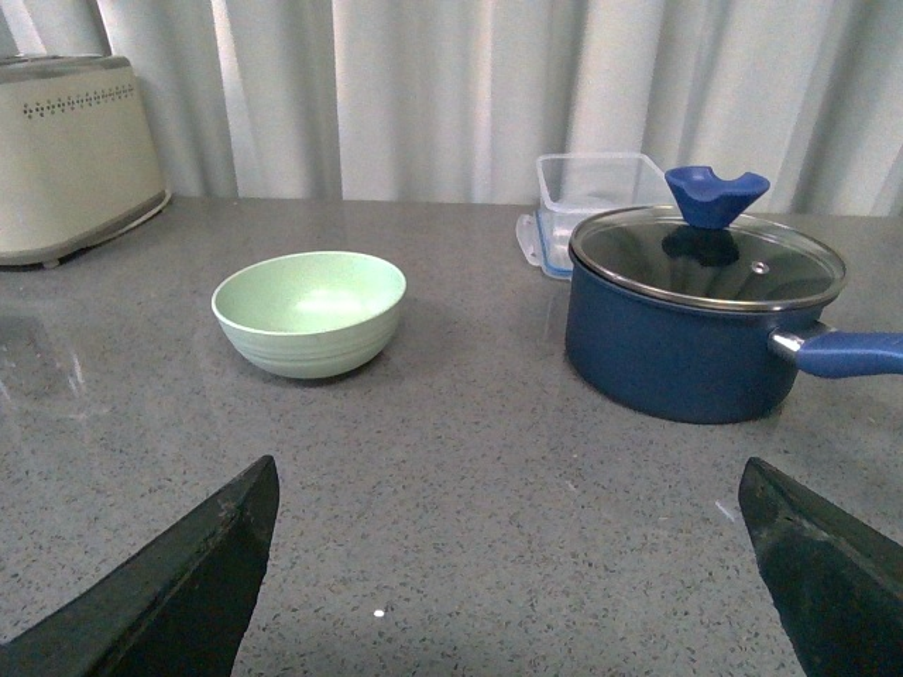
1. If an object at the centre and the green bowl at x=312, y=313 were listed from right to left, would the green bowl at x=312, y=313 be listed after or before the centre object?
After.
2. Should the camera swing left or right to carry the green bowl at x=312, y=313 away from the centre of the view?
Right.
